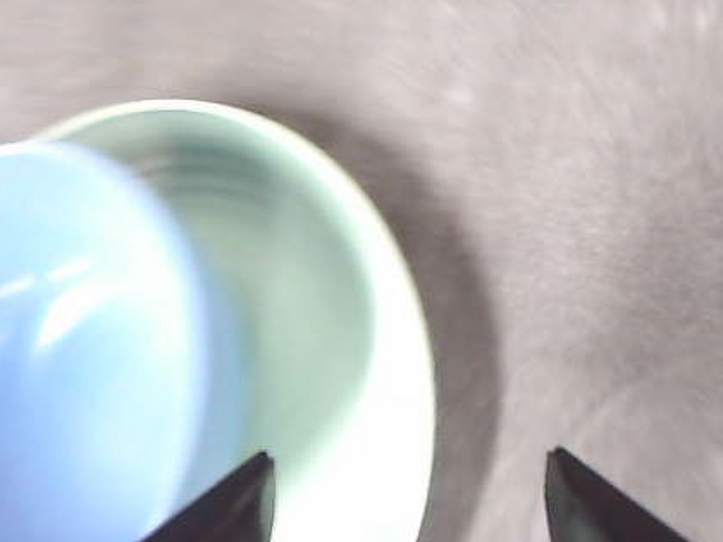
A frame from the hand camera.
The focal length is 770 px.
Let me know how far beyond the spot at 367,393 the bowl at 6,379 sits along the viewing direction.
1.5 inches
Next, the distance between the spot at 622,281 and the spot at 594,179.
1.2 inches
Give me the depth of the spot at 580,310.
8.1 inches
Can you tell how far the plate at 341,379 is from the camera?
9.1 inches
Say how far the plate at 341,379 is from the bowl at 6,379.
4.5 inches
